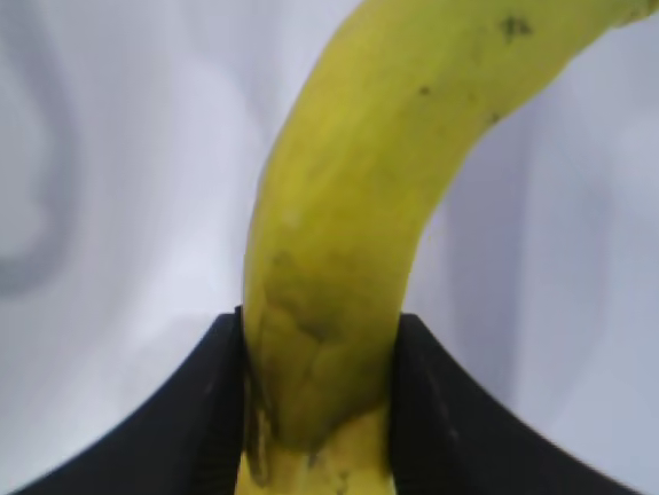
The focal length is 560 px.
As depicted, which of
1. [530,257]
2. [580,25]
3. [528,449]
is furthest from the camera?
[530,257]

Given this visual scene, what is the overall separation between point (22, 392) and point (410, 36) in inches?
8.07

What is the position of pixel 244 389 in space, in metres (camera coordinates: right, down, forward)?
(-0.016, 0.027, 0.108)

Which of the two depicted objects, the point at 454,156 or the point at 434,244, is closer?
the point at 454,156

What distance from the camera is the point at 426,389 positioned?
0.088 meters

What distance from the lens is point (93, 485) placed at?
6.3 centimetres

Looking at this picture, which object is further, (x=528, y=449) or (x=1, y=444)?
(x=1, y=444)

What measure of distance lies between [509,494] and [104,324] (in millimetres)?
183

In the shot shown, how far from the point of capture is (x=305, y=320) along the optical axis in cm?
9.7

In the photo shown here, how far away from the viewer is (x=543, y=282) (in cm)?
20.1

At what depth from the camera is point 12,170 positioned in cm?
20.6

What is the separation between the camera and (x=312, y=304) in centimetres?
9.7

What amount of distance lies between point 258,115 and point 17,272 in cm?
10.9

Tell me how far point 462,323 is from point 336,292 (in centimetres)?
12.0

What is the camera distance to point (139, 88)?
19.8 centimetres

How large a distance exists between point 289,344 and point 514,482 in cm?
4.5

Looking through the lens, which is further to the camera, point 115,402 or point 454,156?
point 115,402

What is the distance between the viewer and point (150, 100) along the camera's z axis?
19.9cm

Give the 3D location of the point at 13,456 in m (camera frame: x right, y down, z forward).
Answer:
(-0.125, 0.082, 0.224)

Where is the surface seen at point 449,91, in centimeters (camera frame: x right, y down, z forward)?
(2.0, -2.6, 9.4)

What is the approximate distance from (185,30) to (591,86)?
14.0cm

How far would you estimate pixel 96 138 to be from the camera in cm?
20.2

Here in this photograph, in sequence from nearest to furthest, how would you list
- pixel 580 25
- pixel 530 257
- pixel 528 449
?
pixel 528 449, pixel 580 25, pixel 530 257
